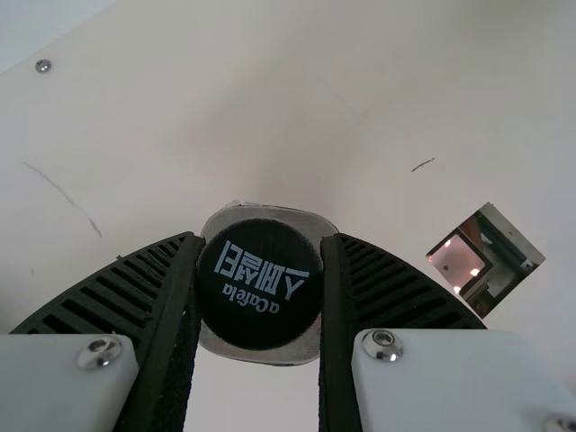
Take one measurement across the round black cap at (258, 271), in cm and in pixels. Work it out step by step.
Real span ≈ 3.9 cm
Edges: (258, 219), (258, 349)
Apparent span = 349 - 219 = 130 px
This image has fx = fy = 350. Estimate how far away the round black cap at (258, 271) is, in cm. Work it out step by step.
Distance = focal length × real span / apparent span = 350 × 3.9 / 130 = 10.5 cm
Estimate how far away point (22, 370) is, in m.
0.062
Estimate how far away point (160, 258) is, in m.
0.108
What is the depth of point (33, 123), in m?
0.314
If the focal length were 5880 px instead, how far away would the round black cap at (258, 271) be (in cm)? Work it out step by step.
Distance = focal length × real span / apparent span = 5880 × 3.9 / 130 = 176.4 cm
